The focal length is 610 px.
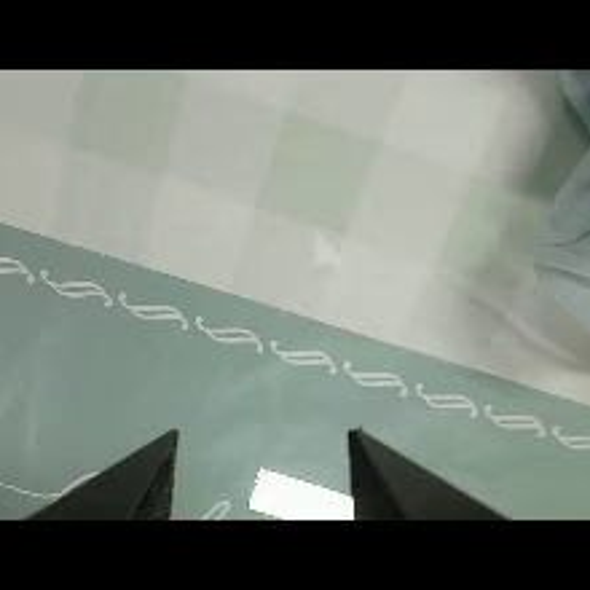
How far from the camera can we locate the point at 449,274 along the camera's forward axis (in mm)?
275

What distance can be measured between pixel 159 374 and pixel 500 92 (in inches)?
7.42

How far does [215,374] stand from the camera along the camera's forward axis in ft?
0.95

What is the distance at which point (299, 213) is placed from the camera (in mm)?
264

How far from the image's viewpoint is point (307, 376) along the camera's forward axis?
29.1 cm

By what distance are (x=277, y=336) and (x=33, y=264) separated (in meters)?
0.11

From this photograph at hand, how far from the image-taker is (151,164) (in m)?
0.26

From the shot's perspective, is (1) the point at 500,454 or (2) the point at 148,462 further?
(1) the point at 500,454

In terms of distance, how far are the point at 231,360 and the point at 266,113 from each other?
4.37 inches

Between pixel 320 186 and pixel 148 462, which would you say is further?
pixel 320 186

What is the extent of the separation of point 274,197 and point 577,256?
0.13 m

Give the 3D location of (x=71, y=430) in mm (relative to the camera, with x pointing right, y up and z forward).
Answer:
(-111, -67, 295)

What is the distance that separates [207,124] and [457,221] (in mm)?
111

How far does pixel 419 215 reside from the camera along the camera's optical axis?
0.871ft

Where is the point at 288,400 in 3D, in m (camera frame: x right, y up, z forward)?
(-0.003, -0.051, 0.295)

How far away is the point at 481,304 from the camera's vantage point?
280 mm

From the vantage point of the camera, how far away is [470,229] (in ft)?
0.88

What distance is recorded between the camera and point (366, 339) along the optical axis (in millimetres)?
285

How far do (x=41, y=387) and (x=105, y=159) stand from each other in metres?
0.11

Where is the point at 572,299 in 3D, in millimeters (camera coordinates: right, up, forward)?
(122, -2, 280)
